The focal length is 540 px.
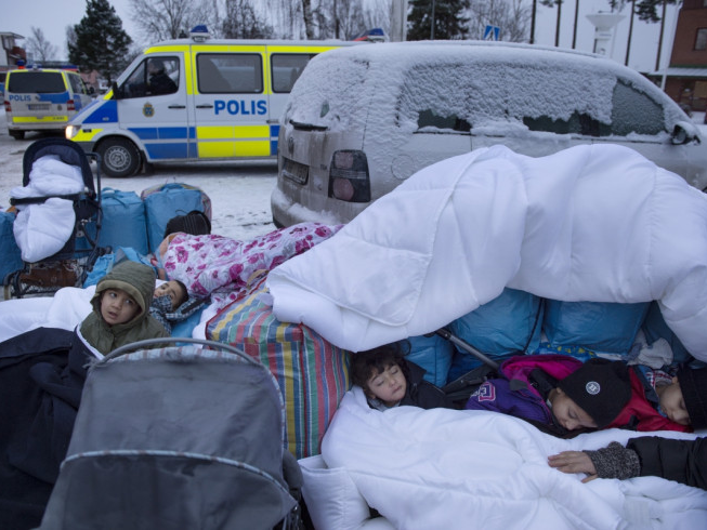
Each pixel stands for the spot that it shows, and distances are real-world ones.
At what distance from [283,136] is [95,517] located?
162 inches

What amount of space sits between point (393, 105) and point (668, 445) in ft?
8.77

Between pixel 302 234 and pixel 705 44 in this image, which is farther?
pixel 705 44

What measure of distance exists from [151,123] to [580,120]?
7.04m

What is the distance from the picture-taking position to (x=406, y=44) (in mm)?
4164

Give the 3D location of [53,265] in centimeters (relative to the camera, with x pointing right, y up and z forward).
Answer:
(-224, 0, 397)

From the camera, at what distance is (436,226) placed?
2126mm

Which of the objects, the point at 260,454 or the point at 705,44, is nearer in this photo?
the point at 260,454

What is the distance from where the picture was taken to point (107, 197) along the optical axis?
482cm

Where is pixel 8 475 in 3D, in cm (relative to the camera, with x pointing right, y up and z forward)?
(-114, -69, 176)

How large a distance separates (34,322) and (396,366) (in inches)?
75.8

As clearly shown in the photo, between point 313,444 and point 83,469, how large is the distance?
3.30 ft

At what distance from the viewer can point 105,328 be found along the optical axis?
94.3 inches

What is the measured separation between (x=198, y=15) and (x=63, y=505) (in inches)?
1229

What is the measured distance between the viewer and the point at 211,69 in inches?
350

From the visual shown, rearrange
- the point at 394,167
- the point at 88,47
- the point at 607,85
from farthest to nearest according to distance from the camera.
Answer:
the point at 88,47, the point at 607,85, the point at 394,167

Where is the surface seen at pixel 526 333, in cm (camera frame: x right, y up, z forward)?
(80, -32, 247)

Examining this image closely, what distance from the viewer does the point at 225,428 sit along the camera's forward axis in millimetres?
1325

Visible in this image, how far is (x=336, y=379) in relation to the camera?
2201 millimetres

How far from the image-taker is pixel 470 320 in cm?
245

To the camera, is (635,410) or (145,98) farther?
(145,98)

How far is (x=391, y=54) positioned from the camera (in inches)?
153

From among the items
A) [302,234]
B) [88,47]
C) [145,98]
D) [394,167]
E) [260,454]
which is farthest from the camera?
[88,47]
